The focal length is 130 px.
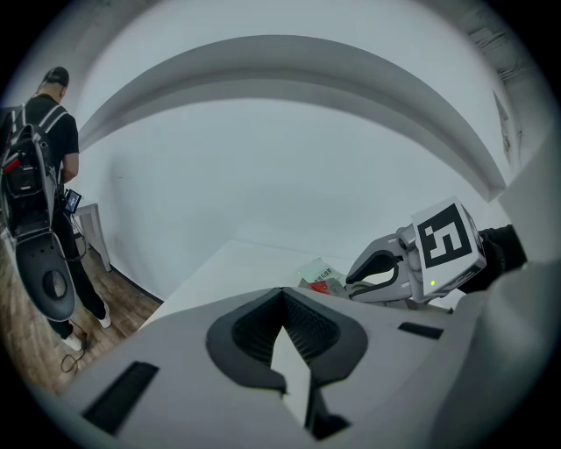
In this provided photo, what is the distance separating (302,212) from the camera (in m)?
0.481

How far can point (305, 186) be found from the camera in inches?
17.85

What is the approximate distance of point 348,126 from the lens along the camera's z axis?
379 millimetres

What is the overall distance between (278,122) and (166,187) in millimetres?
575

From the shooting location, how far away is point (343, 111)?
0.366 m

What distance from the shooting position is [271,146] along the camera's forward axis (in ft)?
1.389

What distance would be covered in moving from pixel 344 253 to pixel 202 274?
0.514m

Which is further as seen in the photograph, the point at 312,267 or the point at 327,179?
the point at 327,179

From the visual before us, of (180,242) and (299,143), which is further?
(180,242)

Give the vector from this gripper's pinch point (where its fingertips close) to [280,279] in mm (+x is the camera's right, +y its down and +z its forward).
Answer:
(-10, 102, 243)

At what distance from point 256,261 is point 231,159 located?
0.378 meters

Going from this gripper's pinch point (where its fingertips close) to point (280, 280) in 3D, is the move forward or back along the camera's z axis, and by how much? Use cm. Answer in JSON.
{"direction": "forward", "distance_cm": 24.2}

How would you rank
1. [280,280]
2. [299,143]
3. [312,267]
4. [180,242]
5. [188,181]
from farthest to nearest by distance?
1. [180,242]
2. [188,181]
3. [299,143]
4. [280,280]
5. [312,267]

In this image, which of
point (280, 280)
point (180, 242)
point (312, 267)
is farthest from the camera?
point (180, 242)

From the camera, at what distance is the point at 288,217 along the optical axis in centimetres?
49.2

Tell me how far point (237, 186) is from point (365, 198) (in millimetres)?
486

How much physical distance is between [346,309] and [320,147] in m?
0.477

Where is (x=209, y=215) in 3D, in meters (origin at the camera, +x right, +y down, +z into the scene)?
(-0.298, -0.036, 0.518)

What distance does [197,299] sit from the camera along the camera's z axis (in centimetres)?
23.3

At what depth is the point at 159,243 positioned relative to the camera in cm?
60.0

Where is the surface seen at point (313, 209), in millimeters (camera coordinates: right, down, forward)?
(119, -54, 474)

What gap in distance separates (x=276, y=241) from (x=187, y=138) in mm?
578

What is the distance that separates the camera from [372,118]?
0.360m

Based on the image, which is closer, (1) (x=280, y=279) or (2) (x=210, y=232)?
(1) (x=280, y=279)

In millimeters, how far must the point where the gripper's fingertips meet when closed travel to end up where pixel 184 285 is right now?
293

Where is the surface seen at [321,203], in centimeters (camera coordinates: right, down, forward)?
(14.6, -7.3, 46.6)

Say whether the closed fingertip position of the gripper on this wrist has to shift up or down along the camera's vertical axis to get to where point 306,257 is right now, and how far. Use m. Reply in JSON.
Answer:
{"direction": "down", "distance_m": 0.075}
